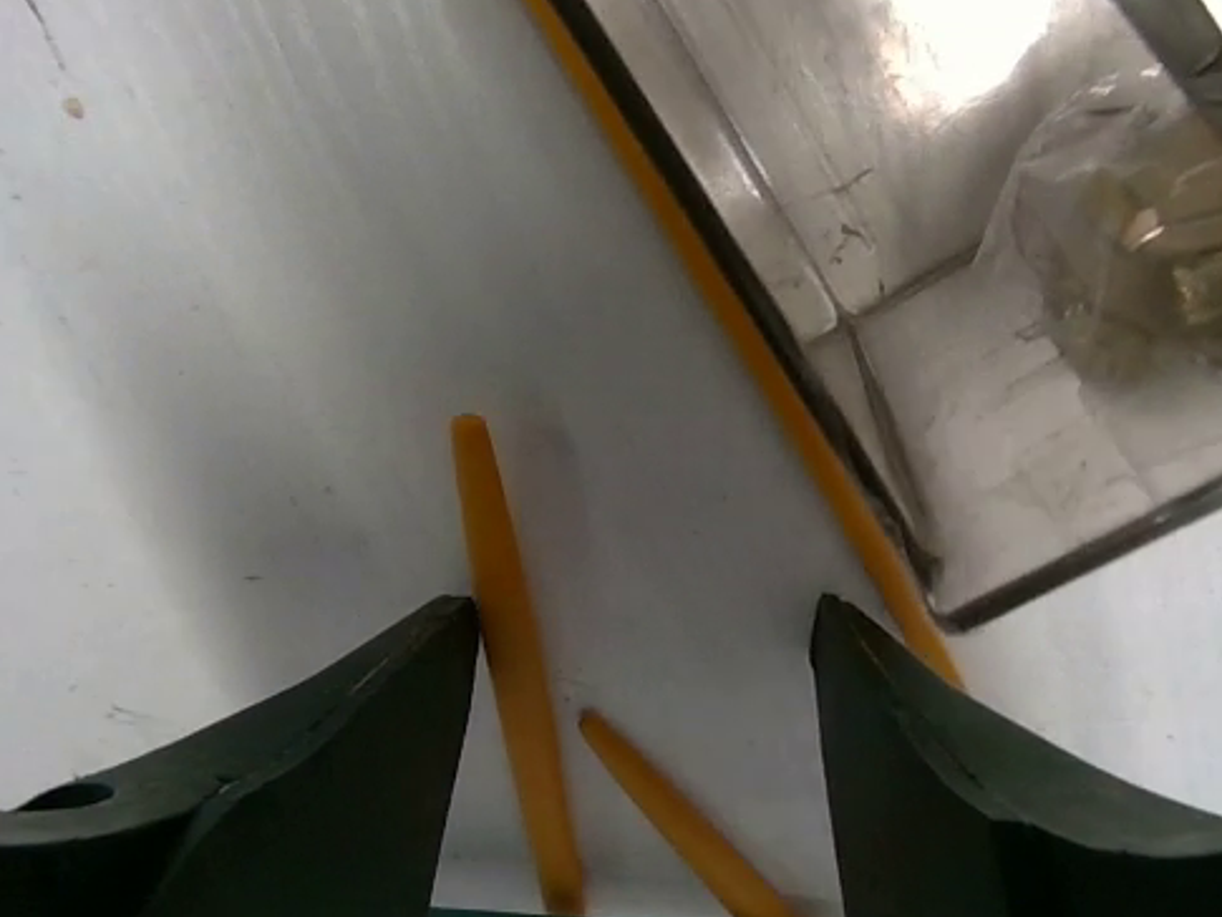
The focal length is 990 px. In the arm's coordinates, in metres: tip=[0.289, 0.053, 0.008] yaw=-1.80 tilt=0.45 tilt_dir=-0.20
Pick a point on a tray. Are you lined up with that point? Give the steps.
Tray: at (986, 434)
Where the gripper would land: (641, 620)
Error right in the picture ≈ 0.034 m
Error up in the picture ≈ 0.049 m
Picture right, in the arm's axes = (cos(yaw), sin(yaw)) = (cos(-1.80), sin(-1.80)) = (-0.227, -0.974)
Picture up, in the arm's axes = (-sin(yaw), cos(yaw)) = (0.974, -0.227)
Move = error right × picture right + error up × picture up = 0.034 × (-0.227, -0.974) + 0.049 × (0.974, -0.227) = (0.040, -0.044) m
Target = tip + move = (0.289, 0.053) + (0.040, -0.044) = (0.329, 0.009) m
Length of the move = √(0.040² + (-0.044)²) = 0.059 m
Lined up (within 0.02 m)? 0.059 ≥ 0.02, so no
